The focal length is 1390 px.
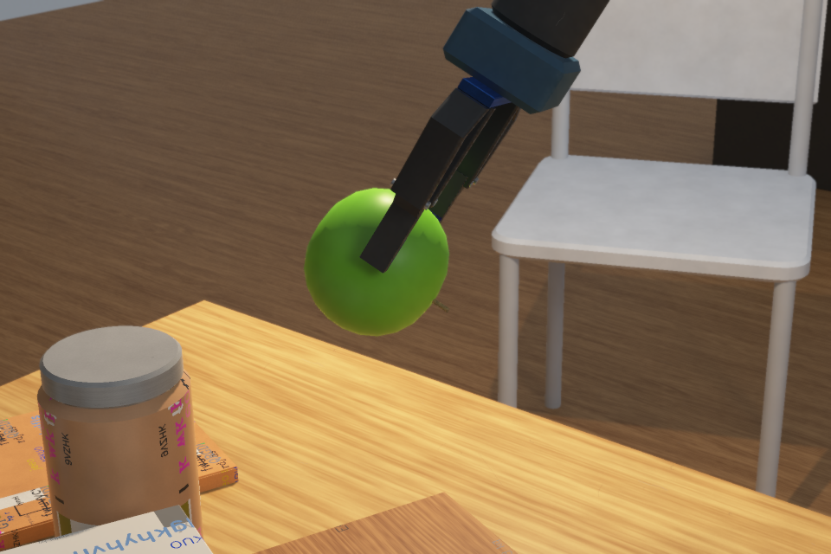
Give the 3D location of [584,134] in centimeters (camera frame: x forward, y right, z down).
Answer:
(403.9, 49.2, -41.4)

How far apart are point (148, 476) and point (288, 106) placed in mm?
3713

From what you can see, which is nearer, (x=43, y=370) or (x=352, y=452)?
(x=43, y=370)

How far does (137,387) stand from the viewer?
0.701 metres

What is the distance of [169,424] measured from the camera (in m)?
0.717

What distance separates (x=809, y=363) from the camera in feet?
8.576

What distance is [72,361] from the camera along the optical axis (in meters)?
0.719

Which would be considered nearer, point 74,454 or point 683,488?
point 74,454

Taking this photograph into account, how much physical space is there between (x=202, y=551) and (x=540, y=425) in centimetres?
35.3

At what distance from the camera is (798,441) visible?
233.7 centimetres

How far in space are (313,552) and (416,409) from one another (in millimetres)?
188

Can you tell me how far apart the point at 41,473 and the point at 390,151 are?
3075 millimetres

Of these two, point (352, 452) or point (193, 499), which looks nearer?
point (193, 499)

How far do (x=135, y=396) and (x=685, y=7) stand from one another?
1623 mm

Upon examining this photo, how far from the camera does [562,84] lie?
707 millimetres

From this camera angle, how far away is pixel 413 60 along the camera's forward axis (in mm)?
4930

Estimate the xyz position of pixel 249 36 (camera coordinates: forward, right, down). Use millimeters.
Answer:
(5322, -635, -920)

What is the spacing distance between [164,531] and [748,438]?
5.966 ft

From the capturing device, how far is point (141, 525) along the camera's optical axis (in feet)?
2.212

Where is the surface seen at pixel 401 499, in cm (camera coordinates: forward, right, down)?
(86.5, -0.9, 13.8)

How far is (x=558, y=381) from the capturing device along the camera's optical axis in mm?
2439
